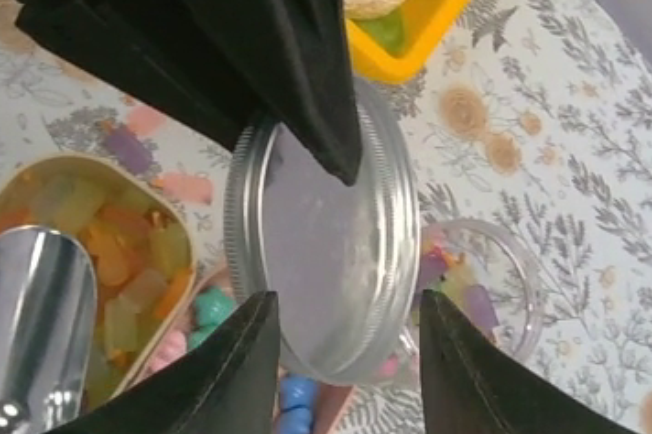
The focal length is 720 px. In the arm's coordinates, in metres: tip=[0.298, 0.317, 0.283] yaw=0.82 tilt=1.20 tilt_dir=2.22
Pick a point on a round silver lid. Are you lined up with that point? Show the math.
Round silver lid: pixel (314, 240)
Going straight down, the gripper lands at: (152, 384)
Offset right in the picture: about 0.010 m
Offset up in the picture: about 0.027 m
Picture right, in the arm's axes = (cos(yaw), sin(yaw)) = (cos(0.82), sin(0.82)) = (0.682, 0.731)
Picture up, in the arm's axes = (-sin(yaw), cos(yaw)) = (-0.731, 0.682)
Move = offset right * picture right + offset up * picture up = 0.010 * (0.682, 0.731) + 0.027 * (-0.731, 0.682) = (-0.013, 0.026) m
New position = tip + move = (0.298, 0.317) + (-0.013, 0.026) = (0.285, 0.343) m
Length of the move = sqrt((-0.013)^2 + 0.026^2) = 0.029 m
Lined up (within 0.02 m)? 0.029 >= 0.02, so no
